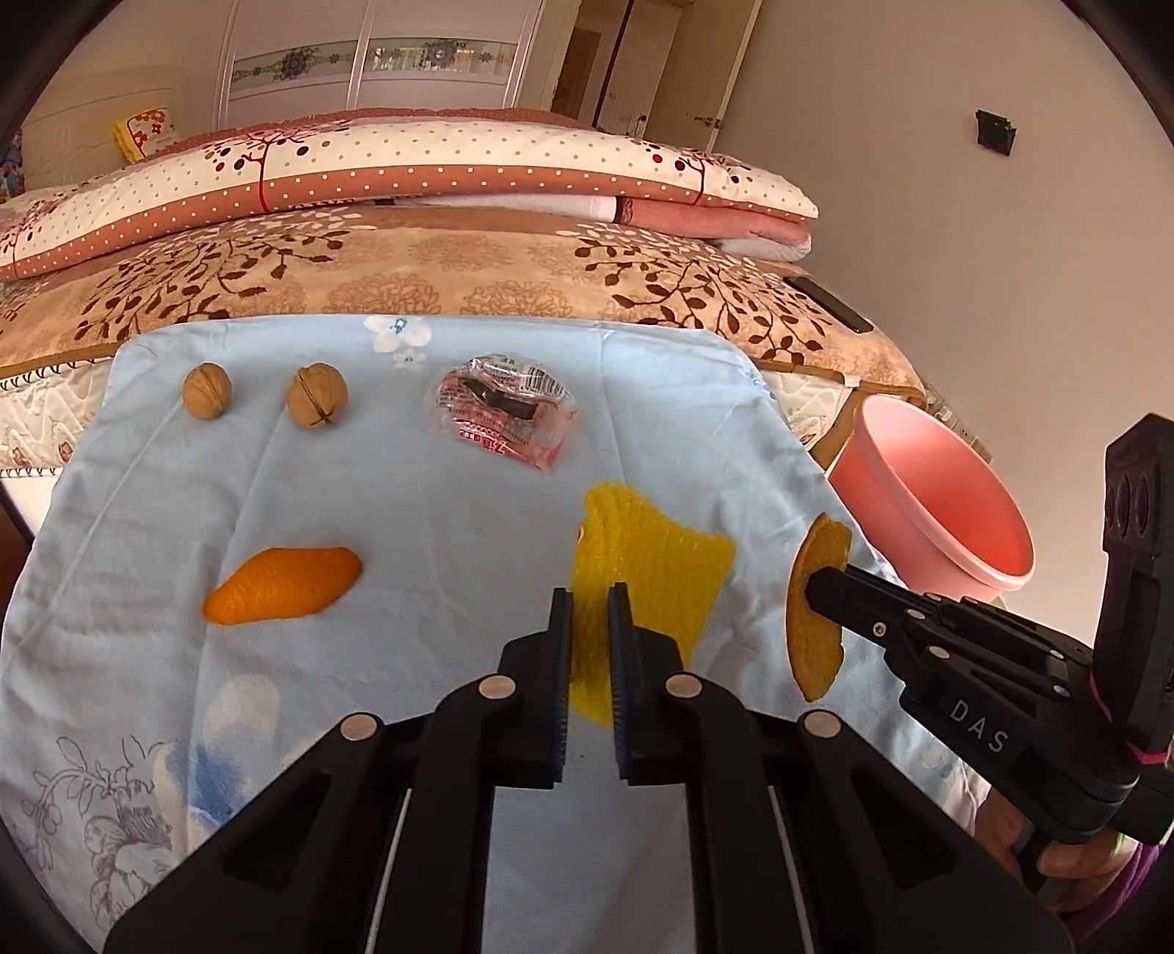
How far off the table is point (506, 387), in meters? about 0.02 m
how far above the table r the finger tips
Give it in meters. about 0.05 m
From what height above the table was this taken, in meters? about 0.16 m
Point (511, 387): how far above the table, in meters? about 0.02 m
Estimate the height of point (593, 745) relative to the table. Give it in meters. about 0.00 m
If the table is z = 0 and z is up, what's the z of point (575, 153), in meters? about 0.13 m
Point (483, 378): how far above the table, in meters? about 0.02 m
